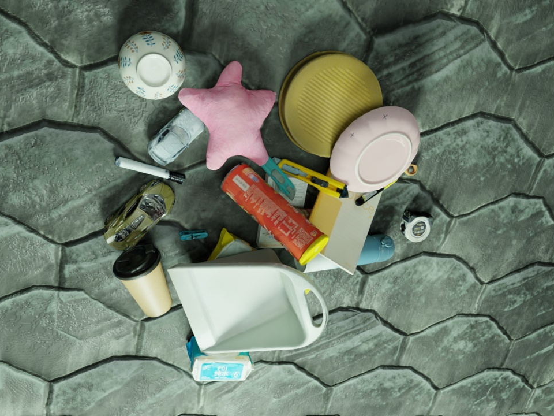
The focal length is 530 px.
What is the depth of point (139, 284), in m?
0.98
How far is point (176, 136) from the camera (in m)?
0.94
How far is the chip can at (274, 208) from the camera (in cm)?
97.7
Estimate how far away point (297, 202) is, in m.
1.06
